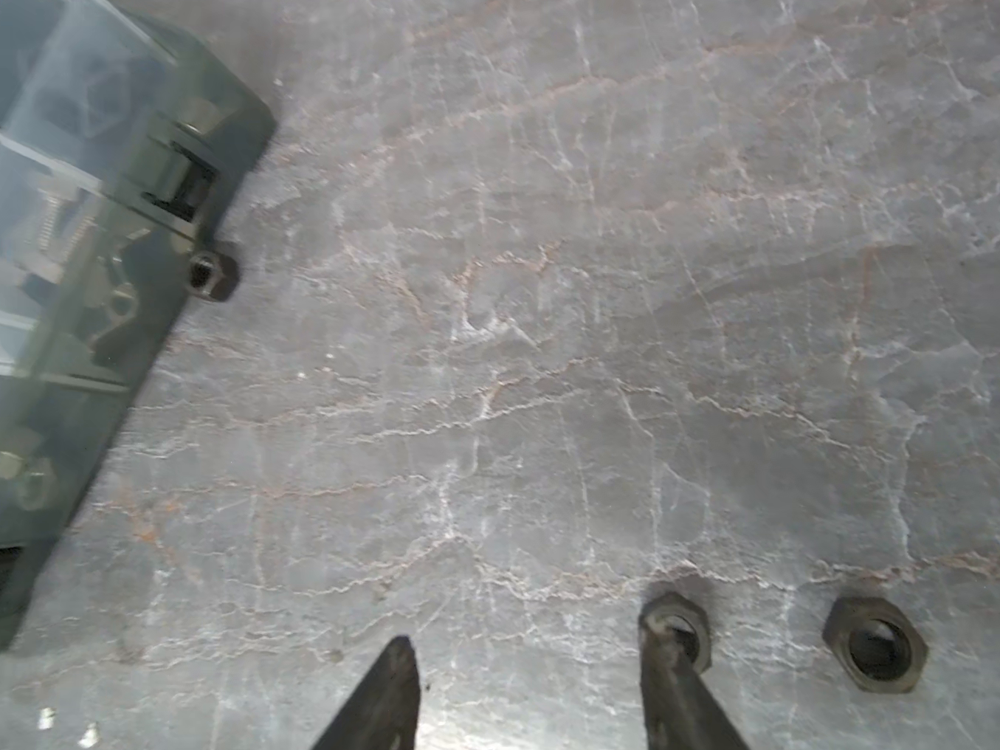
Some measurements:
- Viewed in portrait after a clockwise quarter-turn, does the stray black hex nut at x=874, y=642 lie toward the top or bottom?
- Bottom
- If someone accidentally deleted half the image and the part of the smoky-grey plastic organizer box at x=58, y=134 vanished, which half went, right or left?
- Left
